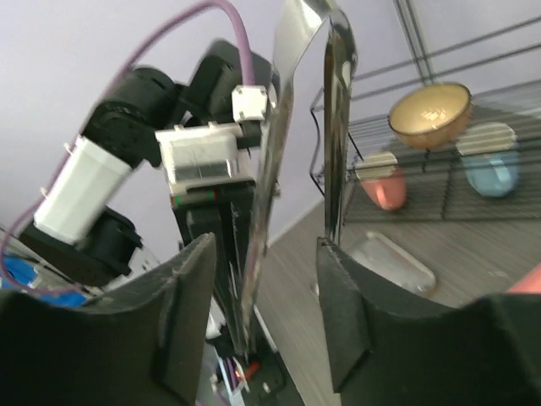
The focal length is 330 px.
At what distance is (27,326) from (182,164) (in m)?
0.149

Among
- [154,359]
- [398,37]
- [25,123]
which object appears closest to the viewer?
[154,359]

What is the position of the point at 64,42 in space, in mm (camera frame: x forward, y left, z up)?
(599, 379, 292)

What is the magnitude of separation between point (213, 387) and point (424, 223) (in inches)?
21.04

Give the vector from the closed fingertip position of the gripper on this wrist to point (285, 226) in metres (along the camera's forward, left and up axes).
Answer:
(0.741, -0.039, -0.045)

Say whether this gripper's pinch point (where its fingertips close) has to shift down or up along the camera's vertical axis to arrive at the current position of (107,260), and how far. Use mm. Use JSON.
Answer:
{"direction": "down", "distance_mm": 57}

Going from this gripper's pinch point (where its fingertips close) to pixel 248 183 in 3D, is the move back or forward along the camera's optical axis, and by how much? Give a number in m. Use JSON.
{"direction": "forward", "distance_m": 0.087}

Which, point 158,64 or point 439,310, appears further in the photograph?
point 158,64

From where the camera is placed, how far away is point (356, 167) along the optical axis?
2.250ft

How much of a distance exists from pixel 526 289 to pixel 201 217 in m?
0.499

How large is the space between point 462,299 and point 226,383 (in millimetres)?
463

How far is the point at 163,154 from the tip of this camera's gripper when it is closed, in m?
0.078

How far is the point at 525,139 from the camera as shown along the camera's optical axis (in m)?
0.637

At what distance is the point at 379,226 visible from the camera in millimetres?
705

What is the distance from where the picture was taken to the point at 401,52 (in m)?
0.846

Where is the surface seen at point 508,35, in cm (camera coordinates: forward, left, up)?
(64.1, -46.3, 32.7)

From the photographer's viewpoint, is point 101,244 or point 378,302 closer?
point 378,302

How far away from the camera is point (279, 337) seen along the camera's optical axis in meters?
0.661

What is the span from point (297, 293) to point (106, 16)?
2.149ft

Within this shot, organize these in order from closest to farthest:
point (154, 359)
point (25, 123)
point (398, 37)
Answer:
point (154, 359)
point (25, 123)
point (398, 37)

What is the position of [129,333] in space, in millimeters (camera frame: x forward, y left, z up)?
(56, 24, -22)

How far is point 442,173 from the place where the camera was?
69.7 cm

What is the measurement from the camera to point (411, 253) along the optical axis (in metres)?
0.622

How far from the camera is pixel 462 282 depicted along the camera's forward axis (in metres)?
0.534

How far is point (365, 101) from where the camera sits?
87.3cm

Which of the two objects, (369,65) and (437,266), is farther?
(369,65)

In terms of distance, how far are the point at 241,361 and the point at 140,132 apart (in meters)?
0.529
